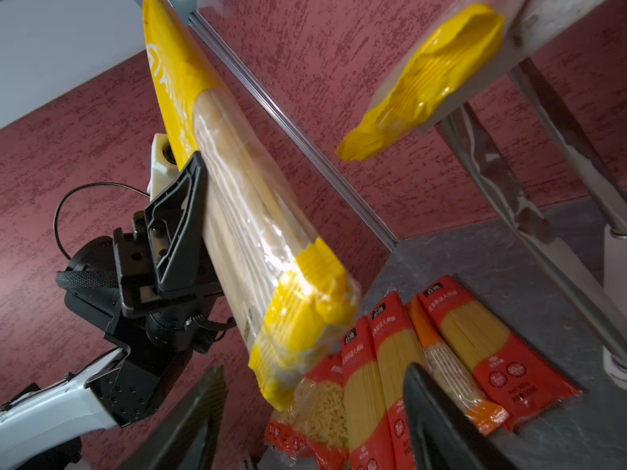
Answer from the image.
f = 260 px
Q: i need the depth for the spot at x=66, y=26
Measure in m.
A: approximately 0.68 m
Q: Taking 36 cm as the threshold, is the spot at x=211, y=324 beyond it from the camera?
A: no
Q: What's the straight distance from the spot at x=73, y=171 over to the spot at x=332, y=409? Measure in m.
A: approximately 0.78 m
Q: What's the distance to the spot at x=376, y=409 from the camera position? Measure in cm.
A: approximately 42 cm
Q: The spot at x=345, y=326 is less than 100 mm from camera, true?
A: yes
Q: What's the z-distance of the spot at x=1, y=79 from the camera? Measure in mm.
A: approximately 617 mm
